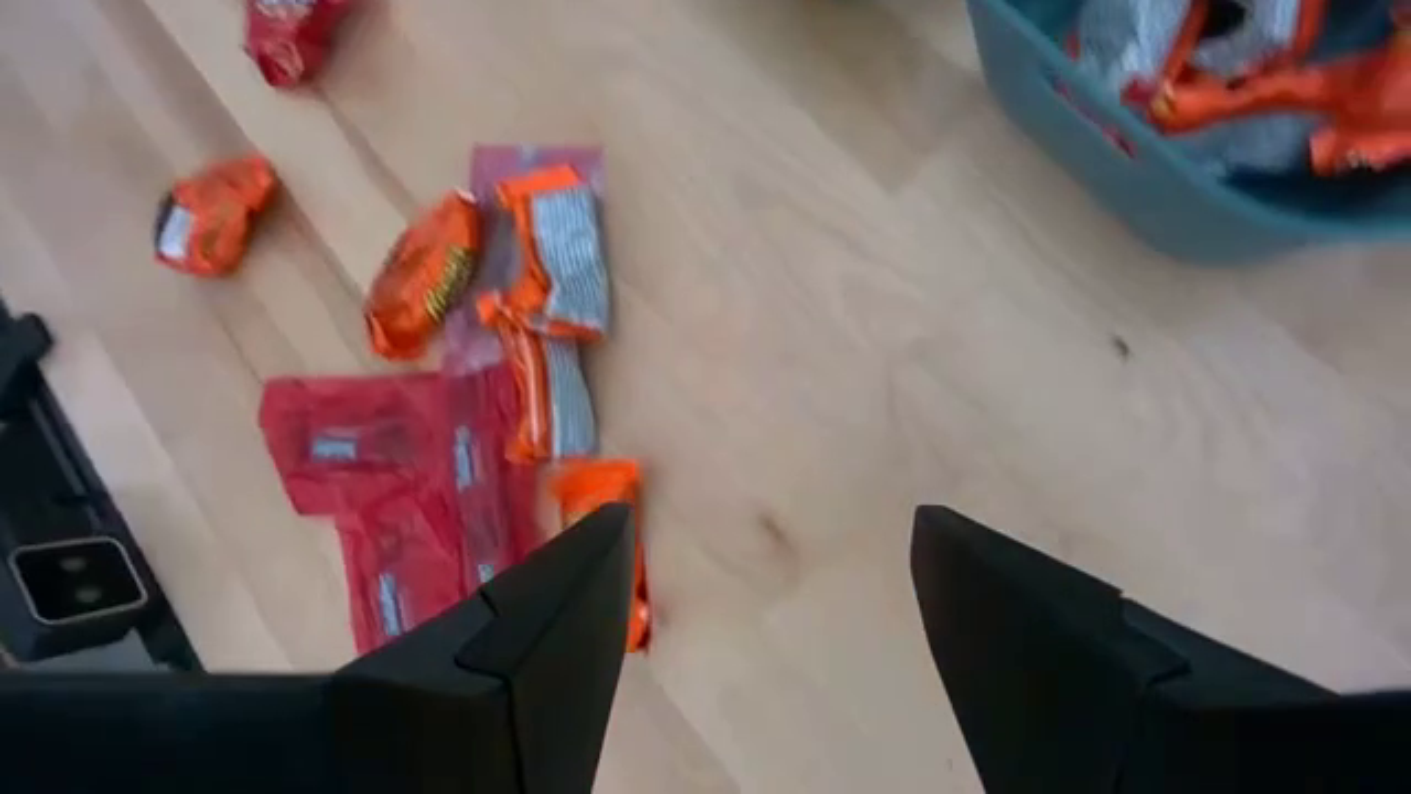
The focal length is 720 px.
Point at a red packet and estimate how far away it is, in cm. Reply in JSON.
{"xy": [292, 69], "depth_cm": 34.4}
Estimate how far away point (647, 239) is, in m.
0.287
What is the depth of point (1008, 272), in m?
0.244
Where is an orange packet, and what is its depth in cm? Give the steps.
Position in the image: (428, 267)
Endpoints: (379, 351), (471, 197)
Apparent size = √((471 - 379)² + (351 - 197)²) = 179 px
Physical size ≈ 7.4 cm
Depth = focal length · physical size / apparent size = 720 · 7.4 / 179 = 29.8 cm
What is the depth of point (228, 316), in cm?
35.6
